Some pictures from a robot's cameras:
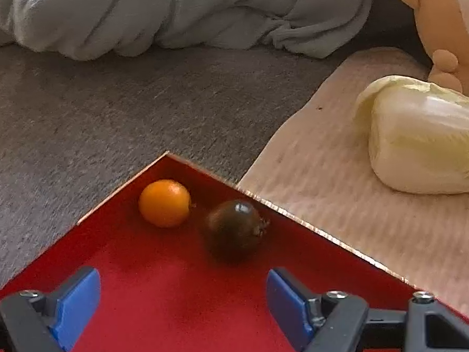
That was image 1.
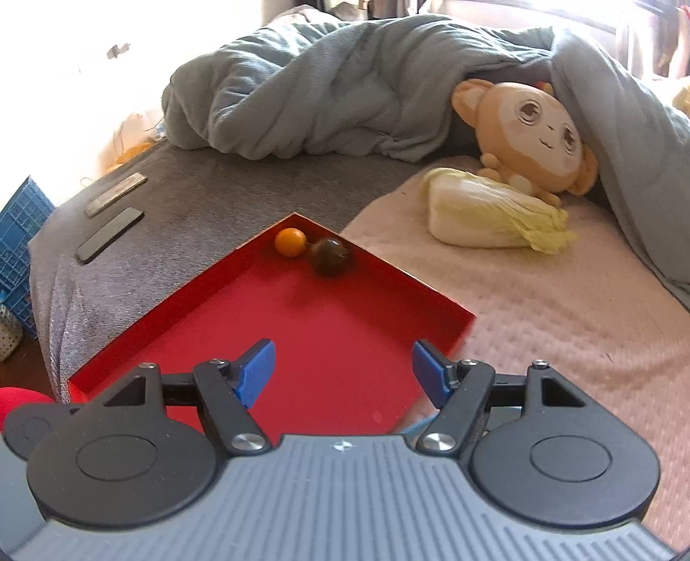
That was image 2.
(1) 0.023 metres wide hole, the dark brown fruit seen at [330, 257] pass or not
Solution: nope
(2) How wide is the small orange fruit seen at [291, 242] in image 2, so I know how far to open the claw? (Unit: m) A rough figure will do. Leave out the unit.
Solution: 0.04
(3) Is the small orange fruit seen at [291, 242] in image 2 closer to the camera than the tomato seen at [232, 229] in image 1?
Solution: nope
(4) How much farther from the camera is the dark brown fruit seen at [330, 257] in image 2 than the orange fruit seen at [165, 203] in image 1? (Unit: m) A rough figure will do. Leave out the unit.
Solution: 0.06
